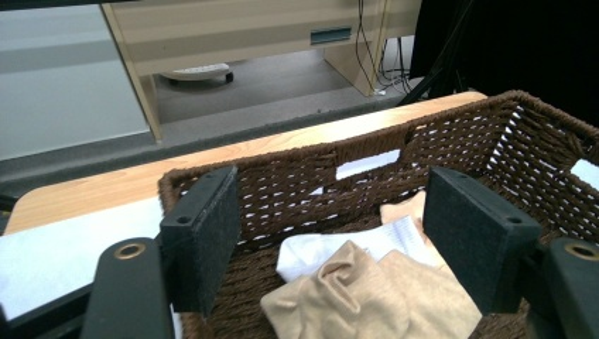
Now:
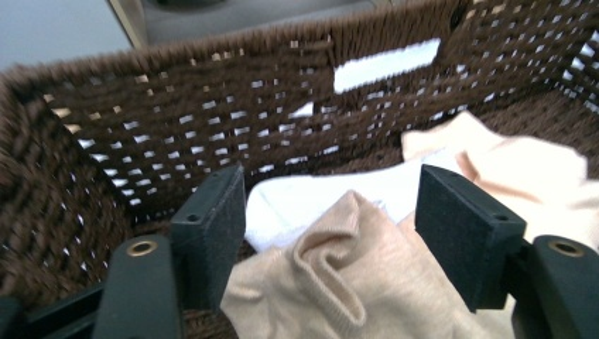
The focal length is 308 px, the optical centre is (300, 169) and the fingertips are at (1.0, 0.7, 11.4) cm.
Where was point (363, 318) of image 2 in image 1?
[359, 309]
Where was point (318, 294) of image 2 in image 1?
[332, 298]
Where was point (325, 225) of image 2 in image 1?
[335, 259]
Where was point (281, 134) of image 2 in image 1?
[302, 206]
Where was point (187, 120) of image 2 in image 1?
[248, 197]
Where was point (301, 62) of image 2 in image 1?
[318, 164]
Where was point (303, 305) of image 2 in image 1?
[323, 308]
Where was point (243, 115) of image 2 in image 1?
[281, 194]
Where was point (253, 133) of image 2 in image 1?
[285, 205]
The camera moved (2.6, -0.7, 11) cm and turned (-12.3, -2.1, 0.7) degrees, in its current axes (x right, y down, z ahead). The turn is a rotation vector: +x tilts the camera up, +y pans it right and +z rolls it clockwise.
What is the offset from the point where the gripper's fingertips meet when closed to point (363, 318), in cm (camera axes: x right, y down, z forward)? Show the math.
Same point in image 1: (359, 309)
Lens distortion: small
Without the rotation = (359, 309) rotated by (12.3, 2.1, -0.7) degrees = (368, 235)
Shift in y = 235 − 318 = -83 px
Pixels from centre = 235 − 169 = 66 px
Depth = (focal length × move down − pixels from centre × move ahead) ÷ shift = (308 × (-0.7) − 66 × 11) ÷ (-83) = (-215.6 − 726) ÷ (-83) = -941.6 ÷ (-83) = 11.3 cm
Right of the camera = (x − centre x) × depth ÷ focal length = (363 − 300) × 11.3 ÷ 308 = 2.3 cm
Down from the camera = (y − centre y) × depth ÷ focal length = (318 − 169) × 11.3 ÷ 308 = 5.5 cm
Offset = (right, down, depth) − fingertips = (2.3, 5.5, 11.3) − (1.0, 0.7, 11.4) = (1.3, 4.8, -0.1) cm
Would the fingertips close on that exact spot? no
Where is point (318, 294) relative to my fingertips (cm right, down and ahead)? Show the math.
Same point in image 1: (332, 298)
Lens distortion: small
Without the rotation = (332, 298) rotated by (12.3, 2.1, -0.7) degrees = (342, 226)
Shift in y = 226 − 294 = -68 px
Pixels from centre = 226 − 169 = 57 px
Depth = (focal length × move down − pixels from centre × move ahead) ÷ shift = (308 × (-0.7) − 57 × 11) ÷ (-68) = (-215.6 − 627) ÷ (-68) = -842.6 ÷ (-68) = 12.4 cm
Right of the camera = (x − centre x) × depth ÷ focal length = (318 − 300) × 12.4 ÷ 308 = 0.7 cm
Down from the camera = (y − centre y) × depth ÷ focal length = (294 − 169) × 12.4 ÷ 308 = 5.0 cm
Offset = (right, down, depth) − fingertips = (0.7, 5.0, 12.4) − (1.0, 0.7, 11.4) = (-0.3, 4.3, 1.0) cm
Would the fingertips close on that exact spot? no
